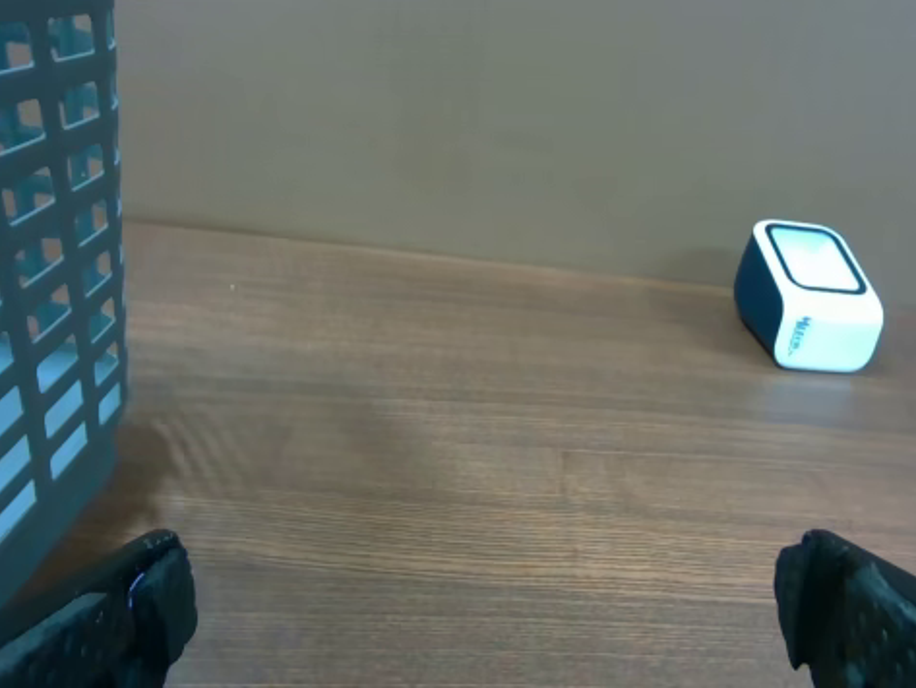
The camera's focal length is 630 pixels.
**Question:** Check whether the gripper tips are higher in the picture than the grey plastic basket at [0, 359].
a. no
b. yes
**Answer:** a. no

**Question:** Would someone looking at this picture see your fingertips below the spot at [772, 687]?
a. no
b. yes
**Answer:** a. no

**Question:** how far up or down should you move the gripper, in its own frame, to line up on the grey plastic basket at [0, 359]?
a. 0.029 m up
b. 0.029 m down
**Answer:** b. 0.029 m down

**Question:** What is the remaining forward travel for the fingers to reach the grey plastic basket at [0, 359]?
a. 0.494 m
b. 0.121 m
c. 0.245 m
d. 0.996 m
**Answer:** b. 0.121 m

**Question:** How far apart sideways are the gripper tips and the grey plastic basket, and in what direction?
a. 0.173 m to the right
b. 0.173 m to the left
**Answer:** b. 0.173 m to the left

